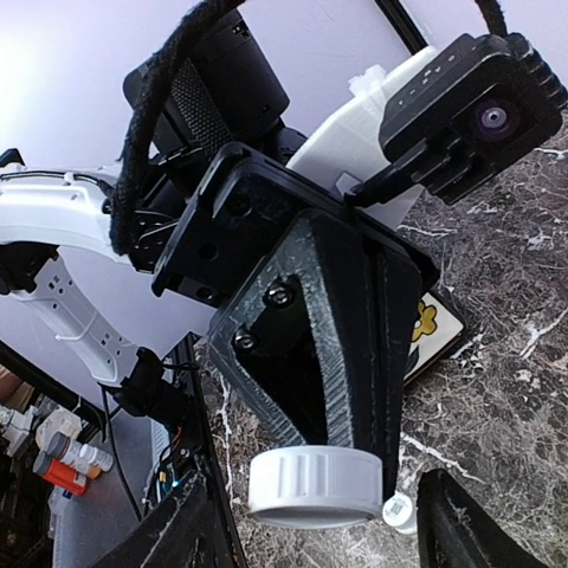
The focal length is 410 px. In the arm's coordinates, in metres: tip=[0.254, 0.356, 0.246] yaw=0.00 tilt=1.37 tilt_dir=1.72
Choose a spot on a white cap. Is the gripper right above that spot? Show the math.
White cap: at (303, 485)
Spot straight below the gripper: (315, 490)
Gap right in the picture: about 0.012 m (as if seen from straight overhead; perspective puts the point's pixel left of the landing spot)
Gap up in the picture: about -0.008 m
Picture right, in the arm's axes = (cos(yaw), sin(yaw)) = (cos(0.00), sin(0.00)) = (1.000, 0.000)
Picture up, in the arm's axes = (-sin(yaw), cos(yaw)) = (0.000, 1.000)
Move = gap right * picture right + gap up * picture up = 0.012 * (1.000, 0.000) + (-0.008) * (0.000, 1.000) = (0.012, -0.008) m
Goal = tip + move = (0.254, 0.356) + (0.012, -0.008) = (0.266, 0.348) m
Length of the move = sqrt(0.012^2 + (-0.008)^2) = 0.014 m
Lined up (within 0.02 m)? 0.014 < 0.02, so yes
